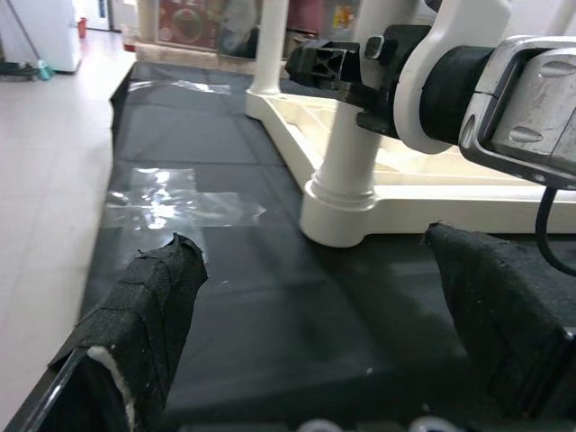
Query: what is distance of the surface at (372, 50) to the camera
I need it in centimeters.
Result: 18.8 centimeters
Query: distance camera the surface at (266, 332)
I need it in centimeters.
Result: 20.6 centimeters
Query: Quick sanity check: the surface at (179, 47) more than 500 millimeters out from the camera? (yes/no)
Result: yes
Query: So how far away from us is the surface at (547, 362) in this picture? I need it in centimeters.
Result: 6.0 centimeters
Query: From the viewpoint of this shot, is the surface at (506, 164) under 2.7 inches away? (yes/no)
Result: no
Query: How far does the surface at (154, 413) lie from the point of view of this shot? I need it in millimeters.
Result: 71 millimeters
